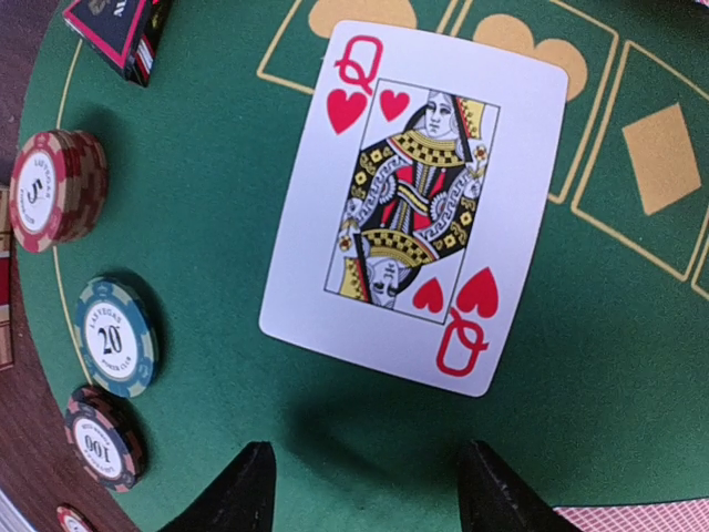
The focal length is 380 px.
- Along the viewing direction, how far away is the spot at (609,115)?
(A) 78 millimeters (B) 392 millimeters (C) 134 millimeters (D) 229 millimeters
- (A) 78 millimeters
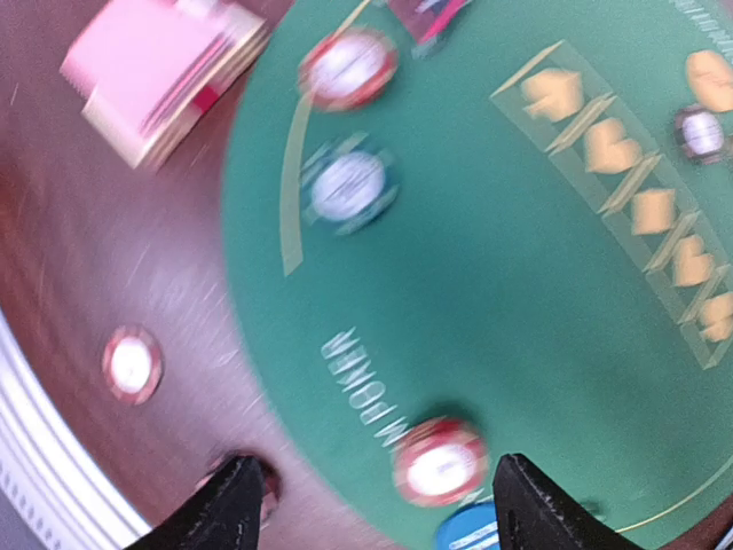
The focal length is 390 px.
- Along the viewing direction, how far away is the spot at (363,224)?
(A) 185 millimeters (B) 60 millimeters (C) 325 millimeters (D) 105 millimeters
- (A) 185 millimeters
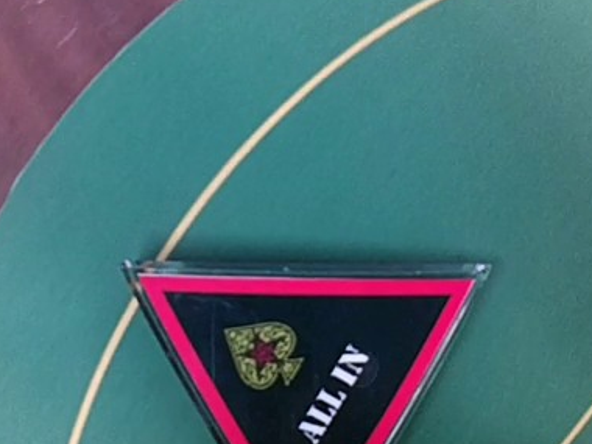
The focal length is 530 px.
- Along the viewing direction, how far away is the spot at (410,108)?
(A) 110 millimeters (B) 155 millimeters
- (A) 110 millimeters
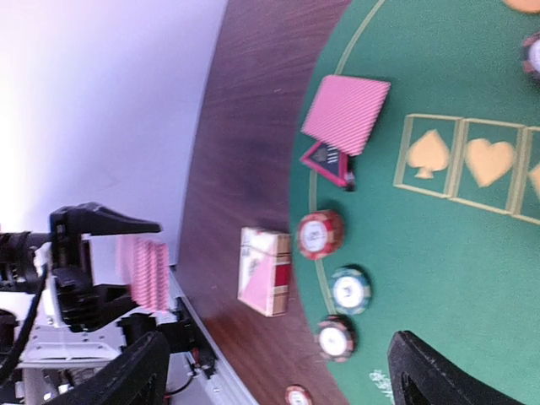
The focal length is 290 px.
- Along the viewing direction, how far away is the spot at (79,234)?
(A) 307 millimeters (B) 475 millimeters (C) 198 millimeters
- (C) 198 millimeters
